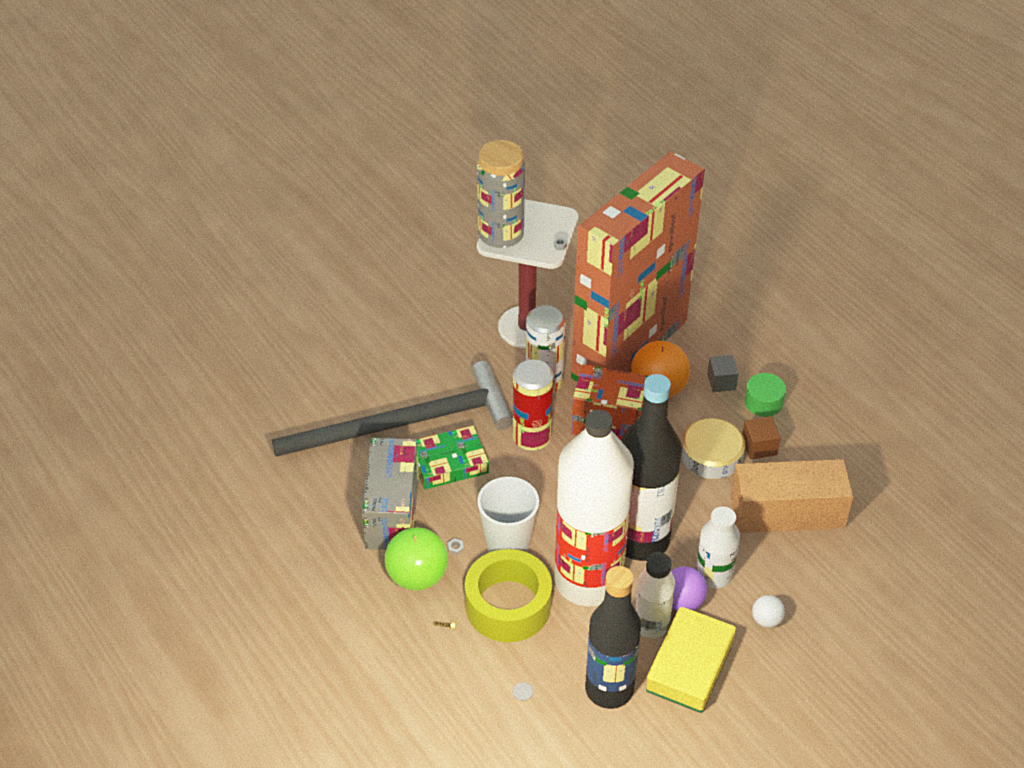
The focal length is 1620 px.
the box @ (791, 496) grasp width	0.3 feet
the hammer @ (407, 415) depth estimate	7.3 feet
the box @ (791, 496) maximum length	0.5 feet
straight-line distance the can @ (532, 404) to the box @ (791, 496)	1.2 feet
